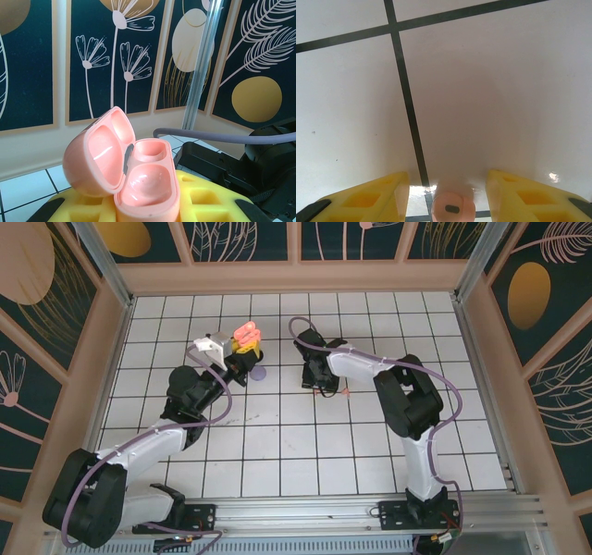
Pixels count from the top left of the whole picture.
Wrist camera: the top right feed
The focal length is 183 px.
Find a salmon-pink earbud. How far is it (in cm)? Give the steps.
Pixel: (454, 208)
Edge pixels: (432, 207), (474, 207)
Apparent size = 474 − 432 = 42 px
Actual size ≈ 2.1 cm
Depth = focal length × actual size ÷ apparent size = 183 × 2.1 ÷ 42 = 9.2 cm
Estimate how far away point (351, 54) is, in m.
0.087
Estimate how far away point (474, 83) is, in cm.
8.4
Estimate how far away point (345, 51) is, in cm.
8.7
